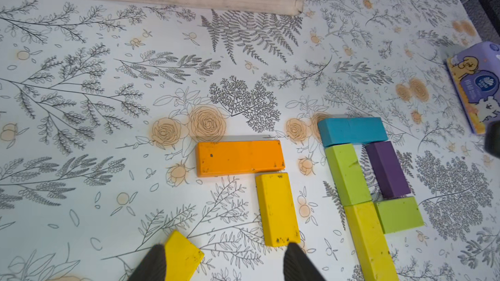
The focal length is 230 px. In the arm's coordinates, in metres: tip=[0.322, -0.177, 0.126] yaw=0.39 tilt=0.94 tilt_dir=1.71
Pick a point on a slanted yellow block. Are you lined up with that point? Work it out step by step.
Slanted yellow block: at (182, 261)
Spot straight below the gripper: (181, 245)
Error right in the picture ≈ 0.002 m
Error up in the picture ≈ -0.011 m
Picture right, in the arm's axes = (cos(yaw), sin(yaw)) = (cos(0.39), sin(0.39)) = (0.925, 0.380)
Picture up, in the arm's axes = (-sin(yaw), cos(yaw)) = (-0.380, 0.925)
Move = error right · picture right + error up · picture up = 0.002 · (0.925, 0.380) + (-0.011) · (-0.380, 0.925) = (0.006, -0.009) m
Target = tip + move = (0.322, -0.177) + (0.006, -0.009) = (0.328, -0.186) m
Length of the move = √(0.006² + (-0.009)²) = 0.011 m
Lined up (within 0.02 m)? 0.011 < 0.02, so yes
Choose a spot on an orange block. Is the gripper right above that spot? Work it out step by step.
Orange block: at (239, 157)
Spot straight below the gripper: (181, 245)
Error right in the picture ≈ 0.051 m
Error up in the picture ≈ 0.069 m
Picture right, in the arm's axes = (cos(yaw), sin(yaw)) = (cos(0.39), sin(0.39)) = (0.925, 0.380)
Picture up, in the arm's axes = (-sin(yaw), cos(yaw)) = (-0.380, 0.925)
Move = error right · picture right + error up · picture up = 0.051 · (0.925, 0.380) + 0.069 · (-0.380, 0.925) = (0.021, 0.083) m
Target = tip + move = (0.322, -0.177) + (0.021, 0.083) = (0.343, -0.094) m
Length of the move = √(0.021² + 0.083²) = 0.086 m
Lined up (within 0.02 m)? 0.086 ≥ 0.02, so no
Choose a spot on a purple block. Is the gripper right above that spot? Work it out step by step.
Purple block: at (387, 169)
Spot straight below the gripper: (181, 245)
Error right in the picture ≈ 0.234 m
Error up in the picture ≈ 0.070 m
Picture right, in the arm's axes = (cos(yaw), sin(yaw)) = (cos(0.39), sin(0.39)) = (0.925, 0.380)
Picture up, in the arm's axes = (-sin(yaw), cos(yaw)) = (-0.380, 0.925)
Move = error right · picture right + error up · picture up = 0.234 · (0.925, 0.380) + 0.070 · (-0.380, 0.925) = (0.190, 0.154) m
Target = tip + move = (0.322, -0.177) + (0.190, 0.154) = (0.512, -0.023) m
Length of the move = √(0.190² + 0.154²) = 0.245 m
Lined up (within 0.02 m)? 0.245 ≥ 0.02, so no
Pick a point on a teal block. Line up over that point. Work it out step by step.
Teal block: at (351, 131)
Spot straight below the gripper: (181, 245)
Error right in the picture ≈ 0.194 m
Error up in the picture ≈ 0.111 m
Picture right, in the arm's axes = (cos(yaw), sin(yaw)) = (cos(0.39), sin(0.39)) = (0.925, 0.380)
Picture up, in the arm's axes = (-sin(yaw), cos(yaw)) = (-0.380, 0.925)
Move = error right · picture right + error up · picture up = 0.194 · (0.925, 0.380) + 0.111 · (-0.380, 0.925) = (0.137, 0.176) m
Target = tip + move = (0.322, -0.177) + (0.137, 0.176) = (0.459, -0.001) m
Length of the move = √(0.137² + 0.176²) = 0.223 m
Lined up before moving (within 0.02 m)? 0.223 ≥ 0.02, so no
